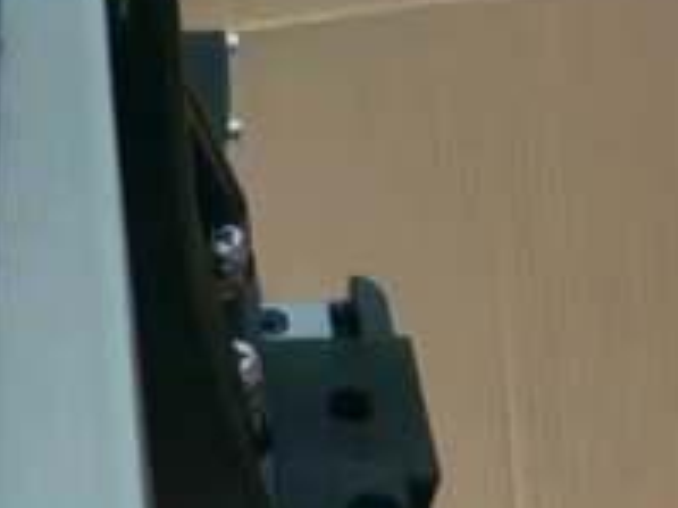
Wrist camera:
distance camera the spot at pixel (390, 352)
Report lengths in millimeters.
Roughly 177 millimeters from the viewpoint.

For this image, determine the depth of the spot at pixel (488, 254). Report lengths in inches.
The depth is 30 inches.

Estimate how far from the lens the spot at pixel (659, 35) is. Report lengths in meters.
Its depth is about 0.74 meters.

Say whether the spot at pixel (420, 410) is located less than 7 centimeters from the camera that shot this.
No.

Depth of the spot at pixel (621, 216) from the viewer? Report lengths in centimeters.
Looks like 75 centimeters.

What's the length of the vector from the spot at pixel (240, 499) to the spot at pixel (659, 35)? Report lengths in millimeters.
Roughly 665 millimeters in a straight line.

